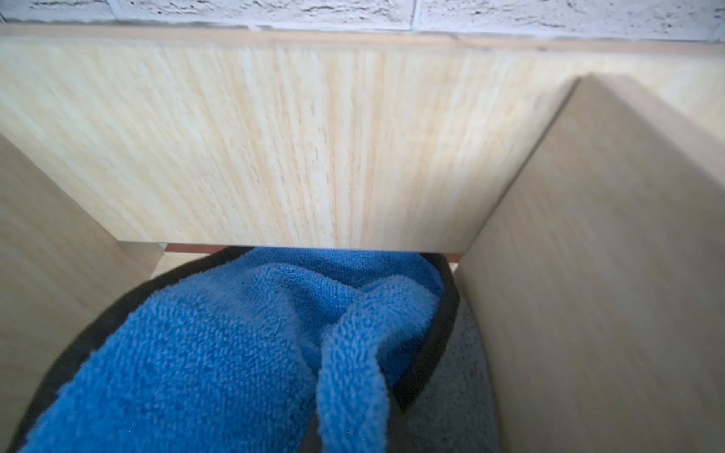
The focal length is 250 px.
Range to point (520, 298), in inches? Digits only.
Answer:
3.6
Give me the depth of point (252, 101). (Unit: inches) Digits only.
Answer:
3.0
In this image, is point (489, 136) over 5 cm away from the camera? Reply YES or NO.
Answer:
YES
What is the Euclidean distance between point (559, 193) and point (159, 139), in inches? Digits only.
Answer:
5.1
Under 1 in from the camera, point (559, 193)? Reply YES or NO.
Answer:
NO
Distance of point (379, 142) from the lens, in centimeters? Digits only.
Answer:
8.7
